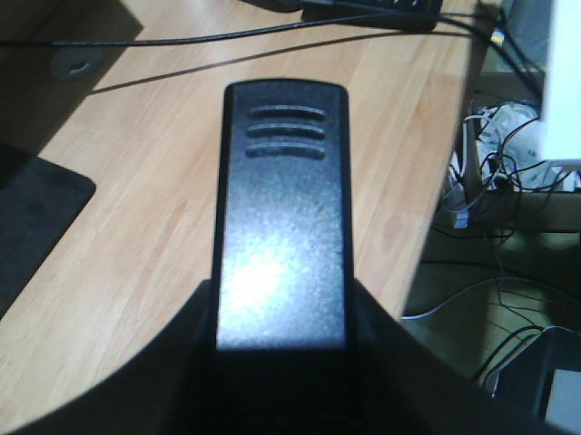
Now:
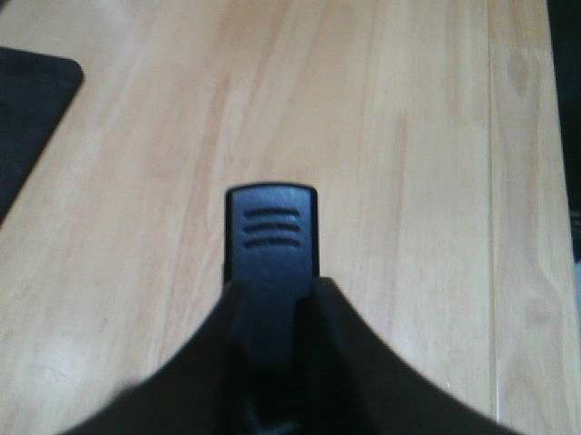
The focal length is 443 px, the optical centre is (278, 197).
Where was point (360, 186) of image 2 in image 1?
hidden
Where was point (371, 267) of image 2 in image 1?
hidden
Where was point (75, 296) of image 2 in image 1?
[51, 346]
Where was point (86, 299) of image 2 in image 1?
[56, 349]
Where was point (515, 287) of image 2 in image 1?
hidden
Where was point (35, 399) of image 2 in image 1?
[15, 405]
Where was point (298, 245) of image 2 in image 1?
moved
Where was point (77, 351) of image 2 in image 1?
[43, 381]
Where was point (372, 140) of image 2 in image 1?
hidden
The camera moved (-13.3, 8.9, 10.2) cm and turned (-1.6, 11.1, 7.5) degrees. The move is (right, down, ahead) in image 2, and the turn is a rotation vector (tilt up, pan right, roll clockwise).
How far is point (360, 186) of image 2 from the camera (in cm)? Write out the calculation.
Match in image 1: hidden, so can't triangulate
Depth by eye ≈ 24.7 cm
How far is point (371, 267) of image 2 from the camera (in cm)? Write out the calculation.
Match in image 1: hidden, so can't triangulate
Depth by eye ≈ 22.5 cm
